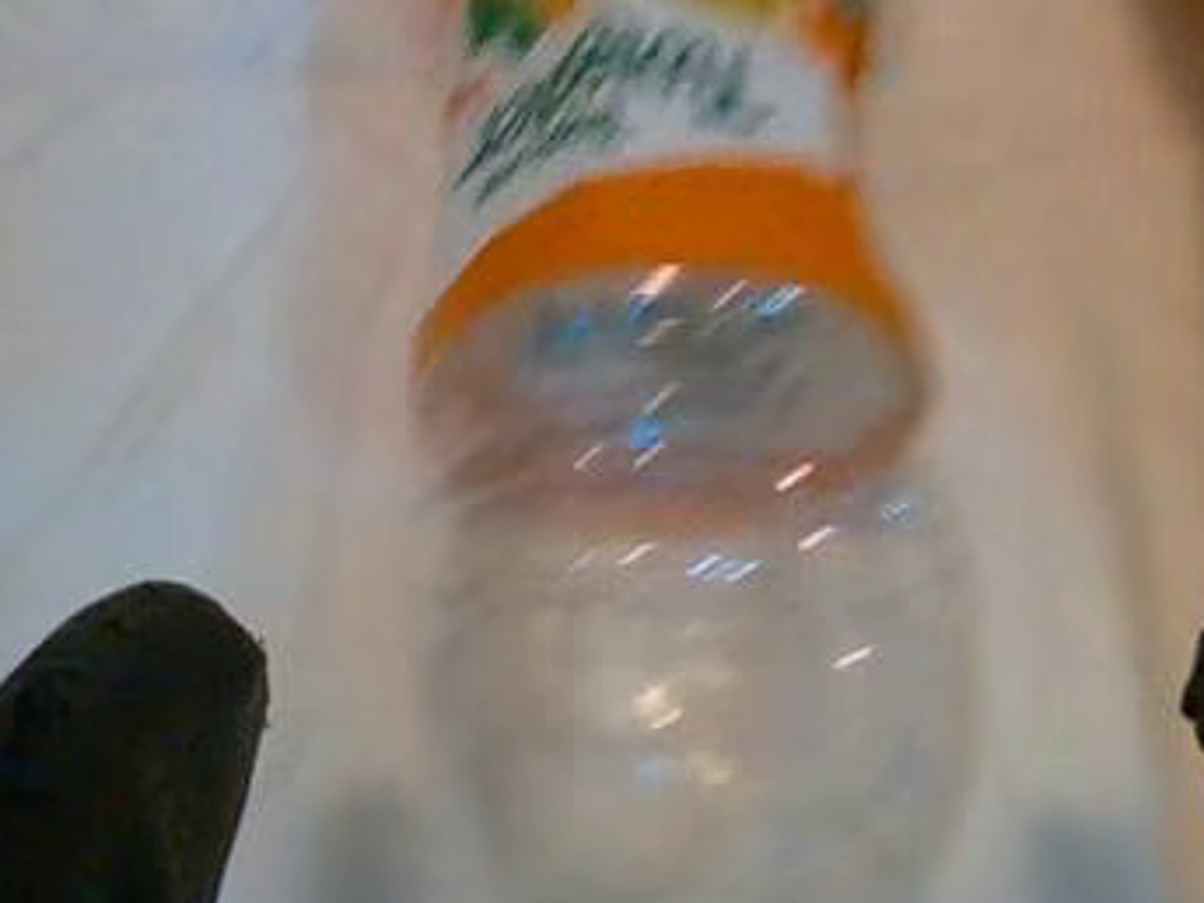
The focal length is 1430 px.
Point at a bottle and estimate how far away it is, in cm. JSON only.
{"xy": [694, 579], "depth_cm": 13.7}
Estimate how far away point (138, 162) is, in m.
0.17
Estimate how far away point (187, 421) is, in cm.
16.4
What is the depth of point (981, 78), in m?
0.19
